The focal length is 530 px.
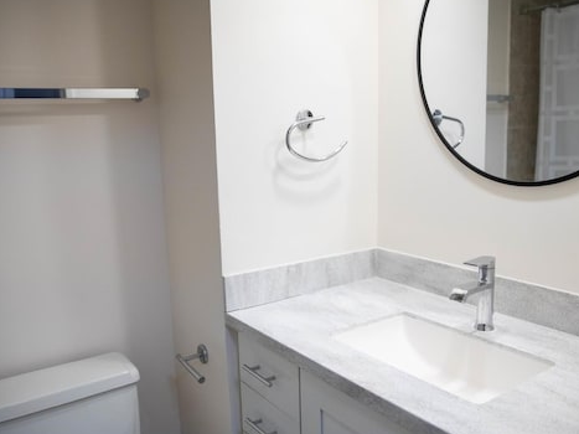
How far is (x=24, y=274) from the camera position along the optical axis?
1.63m

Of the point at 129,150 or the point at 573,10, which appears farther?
the point at 129,150

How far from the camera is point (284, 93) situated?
1.52m

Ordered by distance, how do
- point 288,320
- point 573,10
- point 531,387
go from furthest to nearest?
point 288,320 > point 573,10 > point 531,387

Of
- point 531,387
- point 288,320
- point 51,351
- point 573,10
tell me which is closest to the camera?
point 531,387

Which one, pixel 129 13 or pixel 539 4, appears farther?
pixel 129 13

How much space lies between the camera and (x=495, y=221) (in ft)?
4.58

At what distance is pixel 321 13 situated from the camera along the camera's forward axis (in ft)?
5.12

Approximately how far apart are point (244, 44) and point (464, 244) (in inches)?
32.3

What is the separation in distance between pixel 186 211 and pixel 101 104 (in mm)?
430

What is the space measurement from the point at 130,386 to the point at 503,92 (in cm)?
136

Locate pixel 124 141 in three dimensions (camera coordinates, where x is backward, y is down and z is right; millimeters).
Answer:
(-1742, -242, -533)

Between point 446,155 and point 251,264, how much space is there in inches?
25.4

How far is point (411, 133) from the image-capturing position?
1624mm

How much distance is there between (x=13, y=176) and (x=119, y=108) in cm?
38

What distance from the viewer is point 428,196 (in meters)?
1.59

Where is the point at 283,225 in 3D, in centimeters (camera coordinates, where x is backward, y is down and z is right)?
(-157, 2, -2)

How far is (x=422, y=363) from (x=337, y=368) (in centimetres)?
37

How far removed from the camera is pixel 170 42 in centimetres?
163

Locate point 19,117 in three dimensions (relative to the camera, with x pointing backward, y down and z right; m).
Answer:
(-1.58, -0.29, -0.78)

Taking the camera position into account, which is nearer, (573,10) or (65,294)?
(573,10)

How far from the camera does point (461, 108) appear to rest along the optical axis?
146cm

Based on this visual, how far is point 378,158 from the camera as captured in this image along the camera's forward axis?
1.75m
